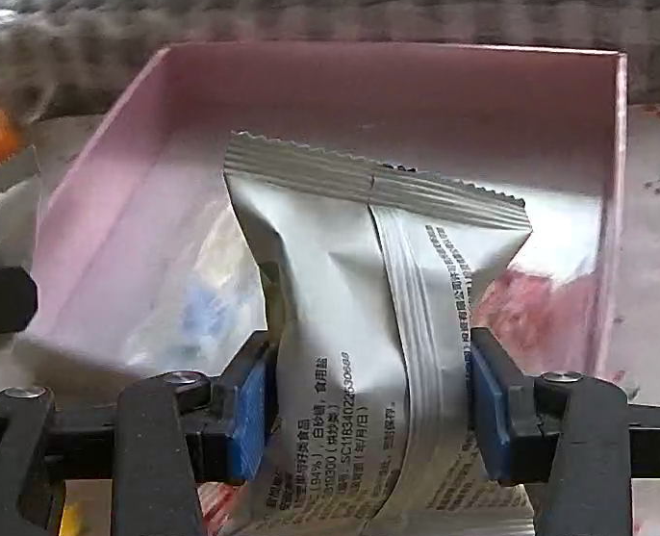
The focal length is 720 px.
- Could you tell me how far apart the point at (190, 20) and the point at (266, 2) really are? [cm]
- 4.9 cm.
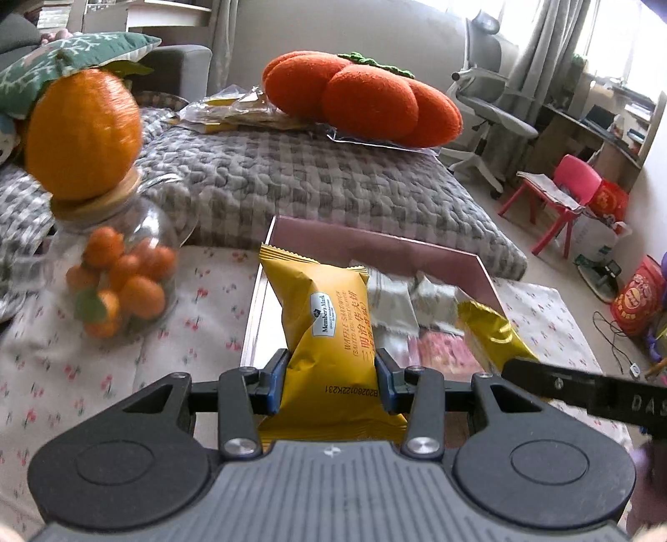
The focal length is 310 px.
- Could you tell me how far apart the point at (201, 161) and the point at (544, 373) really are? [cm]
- 37.8 cm.
